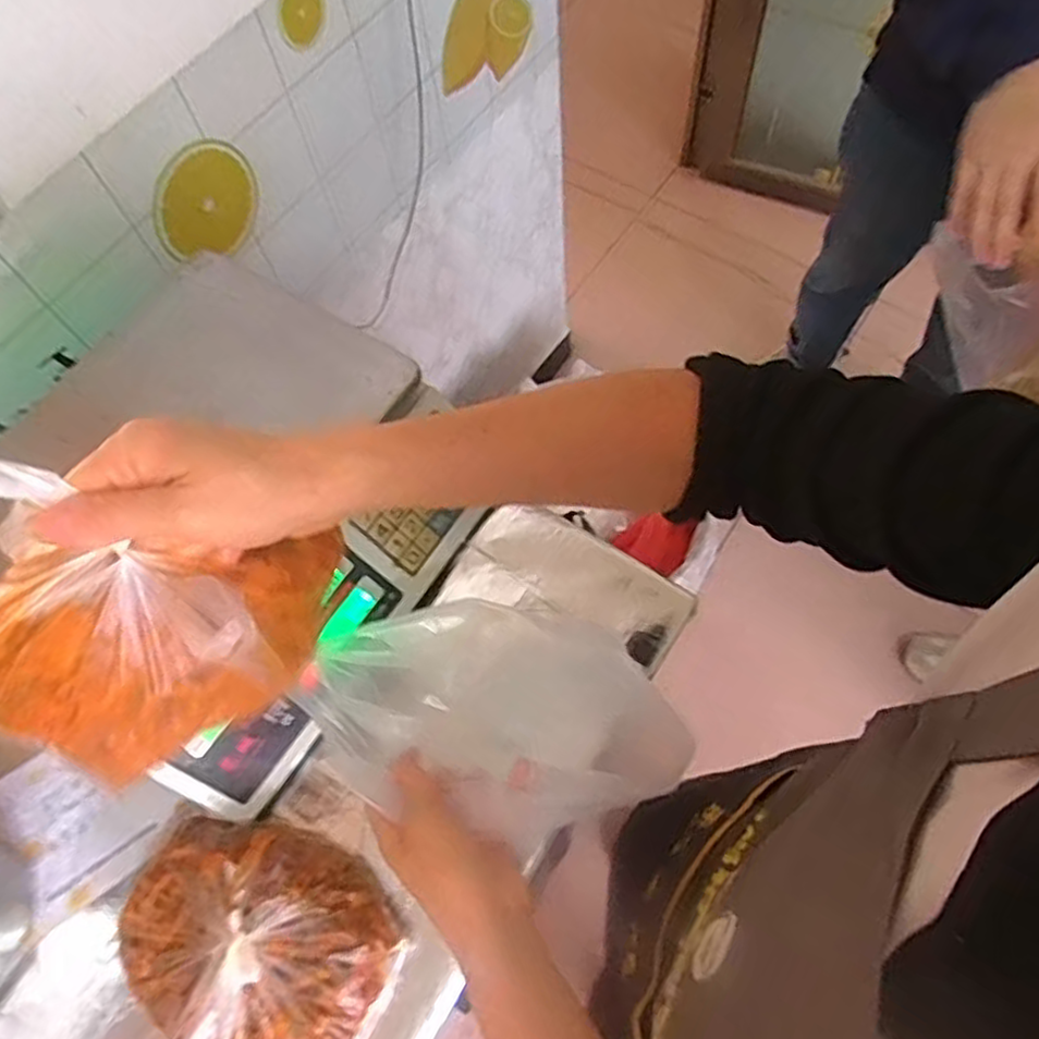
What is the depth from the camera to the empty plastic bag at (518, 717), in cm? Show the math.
Edge pixels: (355, 795), (625, 650)
True size across the view ≈ 18.6 cm
Size in pixels = √((625 - 355)² + (795 - 650)²) = 306 px
Focal length ≈ 750 px
Depth = focal length × true size / size in pixels = 750 × 18.6 / 306 = 45.6 cm
